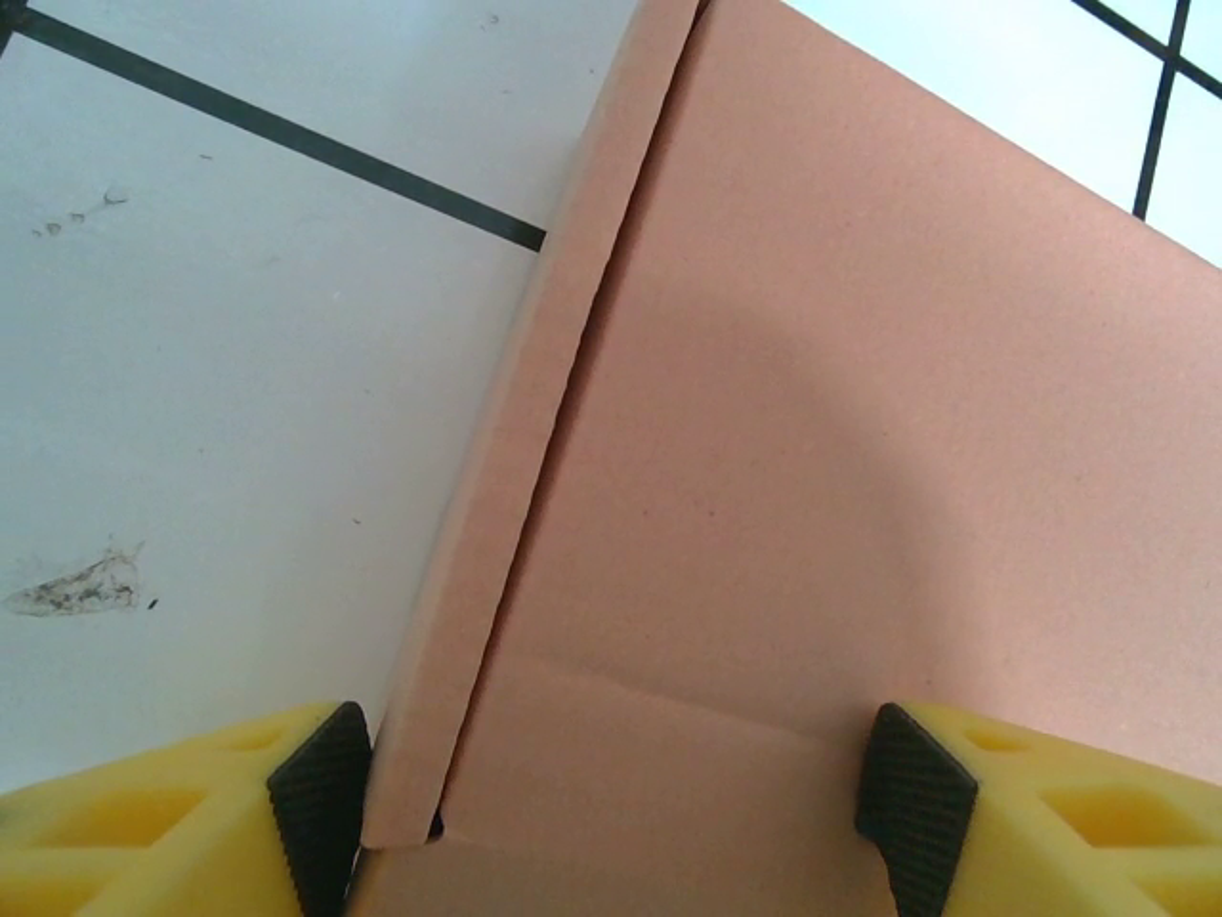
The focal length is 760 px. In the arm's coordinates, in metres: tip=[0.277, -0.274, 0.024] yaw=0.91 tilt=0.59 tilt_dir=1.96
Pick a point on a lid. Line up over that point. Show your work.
Lid: at (860, 423)
Going straight down, the gripper lands at: (618, 737)
Error right in the image ≈ 0.023 m
Error up in the image ≈ 0.038 m
Image right, in the arm's axes = (cos(yaw), sin(yaw)) = (cos(0.91), sin(0.91)) = (0.614, 0.790)
Image up, in the arm's axes = (-sin(yaw), cos(yaw)) = (-0.790, 0.614)
Move = error right · image right + error up · image up = 0.023 · (0.614, 0.790) + 0.038 · (-0.790, 0.614) = (-0.016, 0.042) m
Target = tip + move = (0.277, -0.274) + (-0.016, 0.042) = (0.261, -0.232) m
Distance to move = √((-0.016)² + 0.042²) = 0.045 m
Already lined up (within 0.02 m)? 0.045 ≥ 0.02, so no
